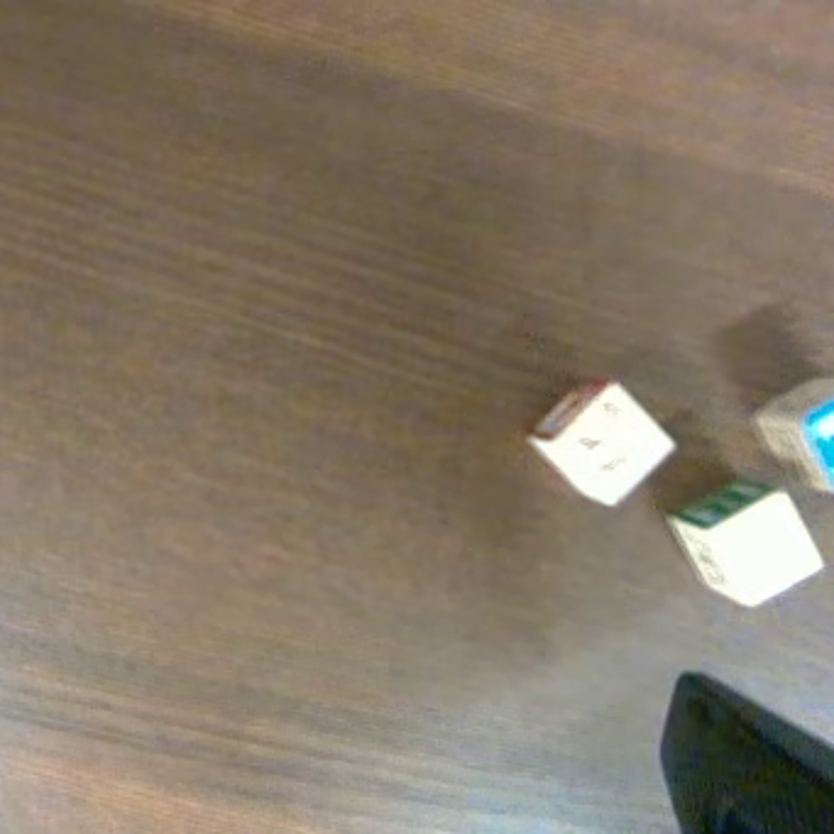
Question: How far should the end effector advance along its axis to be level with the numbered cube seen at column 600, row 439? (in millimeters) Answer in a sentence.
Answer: The gripper's remaining advance to be level with the numbered cube seen at column 600, row 439 is 168 mm.

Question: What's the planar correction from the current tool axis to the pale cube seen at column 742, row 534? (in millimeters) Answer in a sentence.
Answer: The sideways and vertical offset from the gripper's axis to the pale cube seen at column 742, row 534 is 147 mm to the right and 74 mm down.

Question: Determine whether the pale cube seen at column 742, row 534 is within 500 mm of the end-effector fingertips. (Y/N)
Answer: Y

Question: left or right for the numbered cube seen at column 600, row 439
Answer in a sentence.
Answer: Relative to the gripper, the numbered cube seen at column 600, row 439 is on the right.

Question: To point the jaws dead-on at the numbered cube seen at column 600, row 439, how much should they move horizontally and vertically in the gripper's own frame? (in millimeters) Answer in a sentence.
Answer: The in-plane displacement from the gripper axis to the numbered cube seen at column 600, row 439 amounts to 97 mm to the right and 43 mm down.

